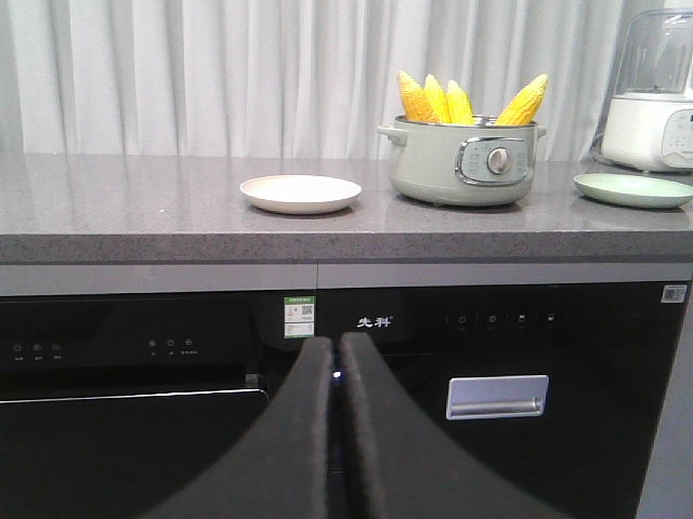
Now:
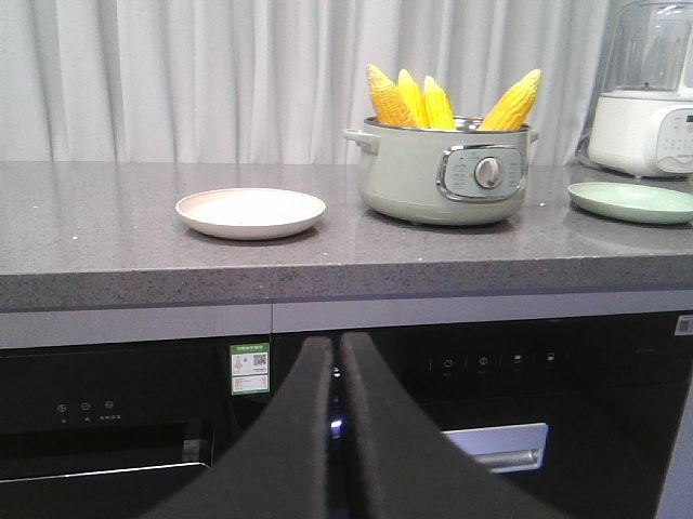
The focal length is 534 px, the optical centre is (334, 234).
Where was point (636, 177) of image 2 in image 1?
[644, 172]
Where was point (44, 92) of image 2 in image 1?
[120, 95]
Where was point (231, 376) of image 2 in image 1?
[284, 323]
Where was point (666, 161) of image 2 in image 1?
[671, 157]
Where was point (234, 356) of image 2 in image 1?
[287, 306]
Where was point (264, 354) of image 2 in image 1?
[311, 305]
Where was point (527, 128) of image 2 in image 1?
[535, 124]
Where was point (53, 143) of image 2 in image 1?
[126, 139]
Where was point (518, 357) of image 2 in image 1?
[522, 316]
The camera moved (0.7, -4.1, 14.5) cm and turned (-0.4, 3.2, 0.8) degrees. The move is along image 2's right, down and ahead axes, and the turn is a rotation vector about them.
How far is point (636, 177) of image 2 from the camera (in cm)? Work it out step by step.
In image 1: (644, 172)
Lens distortion: small
Corrected for the turn = (644, 172) rotated by (0.4, -3.2, -0.8) degrees = (605, 166)
Disparity in x = 605 - 636 = -31 px
Pixels from centre = 605 - 334 = 271 px
Depth = (focal length * move right - pixels from centre * move ahead) / disparity = (534 * 0.7 - 271 * 14.5) / (-31) = (373.8 - 3929.5) / (-31) = -3555.7 / (-31) = 114.7 cm
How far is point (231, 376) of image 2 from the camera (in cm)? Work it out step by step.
In image 1: (284, 323)
Lens distortion: small
Corrected for the turn = (284, 323) rotated by (0.4, -3.2, -0.8) degrees = (255, 321)
Disparity in y = 321 - 376 = -55 px
Pixels from centre = 321 - 234 = 87 px
Depth = (focal length * move down - pixels from centre * move ahead) / disparity = (534 * (-4.1) - 87 * 14.5) / (-55) = (-2189.4 - 1261.5) / (-55) = -3450.9 / (-55) = 62.7 cm
